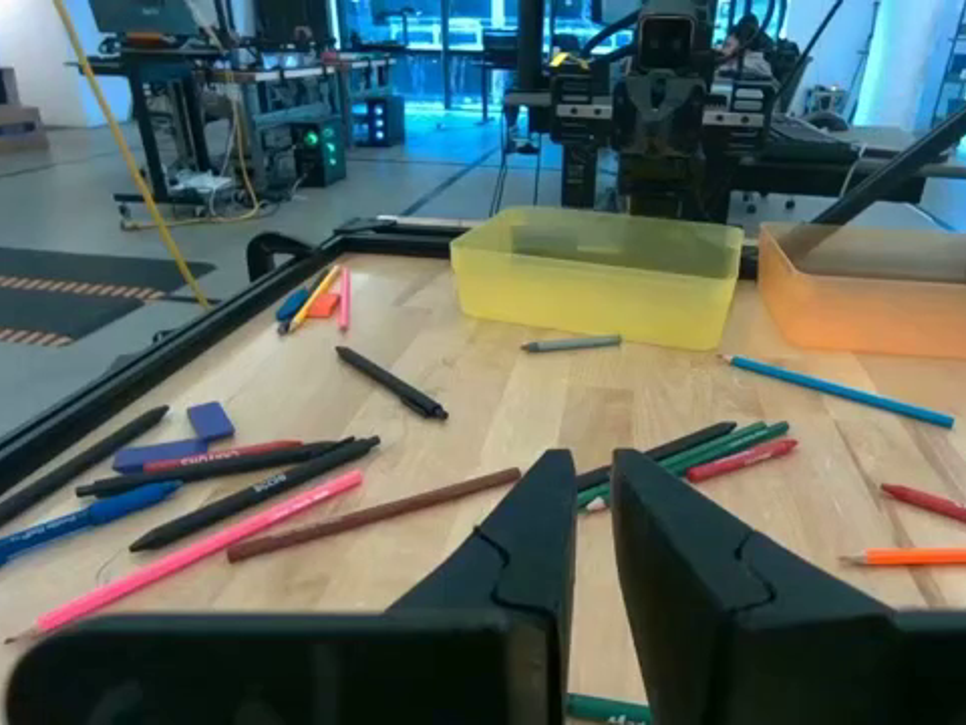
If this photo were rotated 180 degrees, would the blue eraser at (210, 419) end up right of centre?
Yes

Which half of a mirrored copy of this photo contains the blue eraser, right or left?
Right

